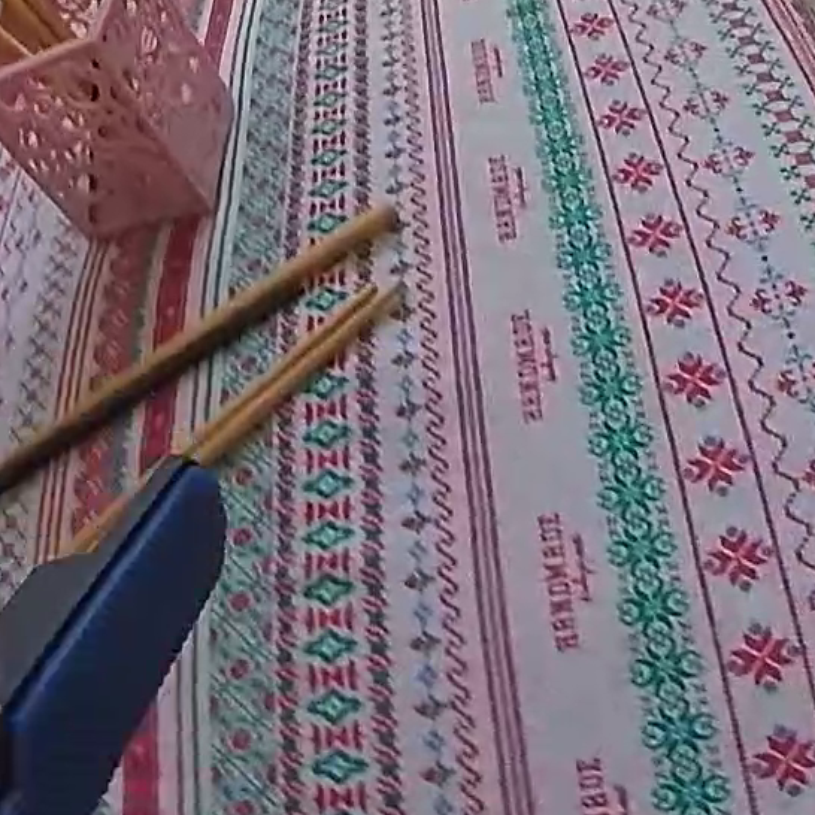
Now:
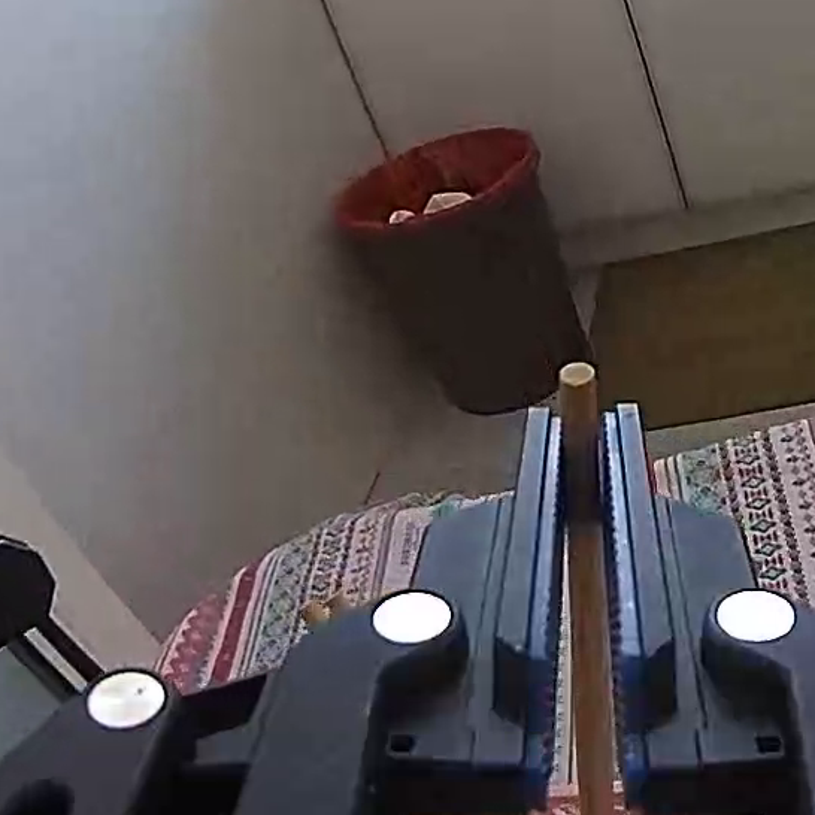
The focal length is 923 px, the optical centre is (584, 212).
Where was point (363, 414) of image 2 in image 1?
out of view
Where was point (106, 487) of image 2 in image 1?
out of view
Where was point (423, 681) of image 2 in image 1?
on the gripper
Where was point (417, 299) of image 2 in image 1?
out of view
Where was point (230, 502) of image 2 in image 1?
out of view
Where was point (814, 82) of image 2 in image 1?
out of view
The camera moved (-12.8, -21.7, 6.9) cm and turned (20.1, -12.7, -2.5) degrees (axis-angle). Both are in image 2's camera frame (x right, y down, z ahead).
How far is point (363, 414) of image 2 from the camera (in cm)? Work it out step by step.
Match in image 1: out of view, so can't triangulate
Depth ~ 112.0 cm
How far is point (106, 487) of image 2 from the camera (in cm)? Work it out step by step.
Match in image 1: out of view, so can't triangulate
Depth ~ 67.5 cm
